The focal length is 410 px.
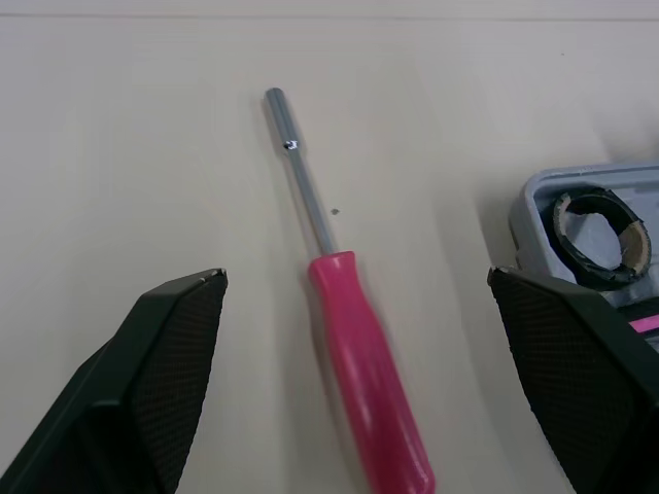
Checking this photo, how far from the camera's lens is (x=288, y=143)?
0.604 feet

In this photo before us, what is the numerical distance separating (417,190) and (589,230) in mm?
75

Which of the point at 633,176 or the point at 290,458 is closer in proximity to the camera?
the point at 290,458

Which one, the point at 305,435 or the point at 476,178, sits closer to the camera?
the point at 305,435

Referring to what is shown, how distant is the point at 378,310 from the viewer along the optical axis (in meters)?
0.163

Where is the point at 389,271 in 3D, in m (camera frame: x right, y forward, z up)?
(0.026, 0.170, -0.010)

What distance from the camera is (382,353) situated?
143mm

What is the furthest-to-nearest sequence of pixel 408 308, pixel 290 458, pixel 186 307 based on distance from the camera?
pixel 408 308 → pixel 290 458 → pixel 186 307

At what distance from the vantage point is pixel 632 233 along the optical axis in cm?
16.8

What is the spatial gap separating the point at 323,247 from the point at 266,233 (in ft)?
0.086

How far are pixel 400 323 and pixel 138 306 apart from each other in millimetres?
112

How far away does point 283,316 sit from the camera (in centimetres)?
15.8

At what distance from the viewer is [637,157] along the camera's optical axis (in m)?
0.203

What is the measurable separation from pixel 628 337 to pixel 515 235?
118mm

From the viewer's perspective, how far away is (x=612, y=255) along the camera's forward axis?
0.169m

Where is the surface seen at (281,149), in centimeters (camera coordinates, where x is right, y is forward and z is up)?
(-2.1, 18.9, 4.5)

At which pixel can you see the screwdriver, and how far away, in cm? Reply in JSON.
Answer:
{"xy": [360, 372], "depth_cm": 13.9}

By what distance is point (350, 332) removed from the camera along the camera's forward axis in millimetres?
144
